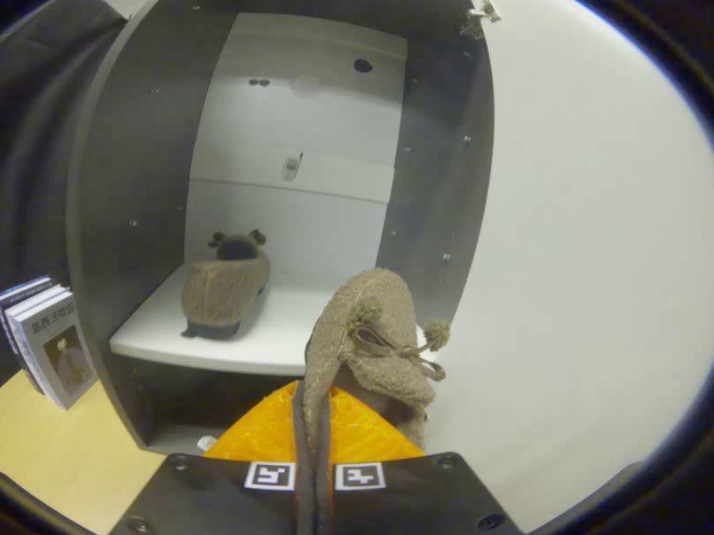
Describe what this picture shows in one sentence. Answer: A gripper with orange fingers holds a fuzzy brown slipper-like shoe in front of a dark-sided cabinet, where a similar shoe sits on a white board, with some books off to the left.
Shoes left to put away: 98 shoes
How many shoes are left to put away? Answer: There are 98 shoes left to put away.
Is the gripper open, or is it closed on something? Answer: It is closed on something.
Estimate the distance between the camera and the open shoe cabinet located at 132,162. Answer: Estimated at 20 centimeters.
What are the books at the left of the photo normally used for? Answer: They are normally used for reading.
